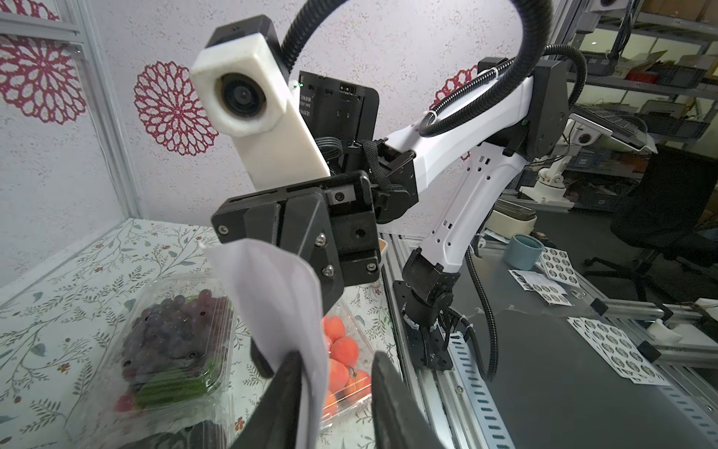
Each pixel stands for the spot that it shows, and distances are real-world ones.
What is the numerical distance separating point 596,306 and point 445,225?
554 millimetres

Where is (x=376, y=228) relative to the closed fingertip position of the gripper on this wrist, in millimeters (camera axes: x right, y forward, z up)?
(21, 60, 47)

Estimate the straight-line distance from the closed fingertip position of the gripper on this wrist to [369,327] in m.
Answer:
0.417

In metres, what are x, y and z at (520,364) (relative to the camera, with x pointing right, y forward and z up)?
(0.336, 0.469, -0.250)

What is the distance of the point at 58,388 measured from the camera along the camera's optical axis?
34.3cm

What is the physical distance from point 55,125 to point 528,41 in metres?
0.797

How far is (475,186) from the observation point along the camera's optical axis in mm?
358

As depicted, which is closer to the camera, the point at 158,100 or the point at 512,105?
the point at 512,105

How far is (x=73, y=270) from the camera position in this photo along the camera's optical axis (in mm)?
519

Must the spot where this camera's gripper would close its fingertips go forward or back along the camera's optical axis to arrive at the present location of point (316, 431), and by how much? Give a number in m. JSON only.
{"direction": "back", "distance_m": 0.017}

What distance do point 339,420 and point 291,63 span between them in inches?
15.44

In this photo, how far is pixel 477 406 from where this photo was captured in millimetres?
393

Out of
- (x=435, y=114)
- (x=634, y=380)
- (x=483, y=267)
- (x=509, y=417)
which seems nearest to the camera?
(x=435, y=114)

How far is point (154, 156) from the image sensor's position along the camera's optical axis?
680mm

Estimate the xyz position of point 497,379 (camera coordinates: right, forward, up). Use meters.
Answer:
(0.275, 0.438, -0.258)

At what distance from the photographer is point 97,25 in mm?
555

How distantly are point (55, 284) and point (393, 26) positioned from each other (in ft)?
2.768

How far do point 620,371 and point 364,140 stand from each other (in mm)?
679

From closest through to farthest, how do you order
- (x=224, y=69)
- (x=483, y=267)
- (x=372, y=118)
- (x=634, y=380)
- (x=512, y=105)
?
(x=224, y=69)
(x=372, y=118)
(x=512, y=105)
(x=634, y=380)
(x=483, y=267)

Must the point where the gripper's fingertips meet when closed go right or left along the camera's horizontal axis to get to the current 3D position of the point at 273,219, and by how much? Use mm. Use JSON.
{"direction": "left", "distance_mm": 36}

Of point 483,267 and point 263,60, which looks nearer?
point 263,60

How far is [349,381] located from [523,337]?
1.329 feet

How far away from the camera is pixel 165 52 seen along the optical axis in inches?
22.65

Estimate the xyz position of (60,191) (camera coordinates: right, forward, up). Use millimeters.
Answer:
(-603, 537, 61)

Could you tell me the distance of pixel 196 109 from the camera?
0.628 m

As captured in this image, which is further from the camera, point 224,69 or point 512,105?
point 512,105

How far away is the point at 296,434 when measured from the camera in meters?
0.063
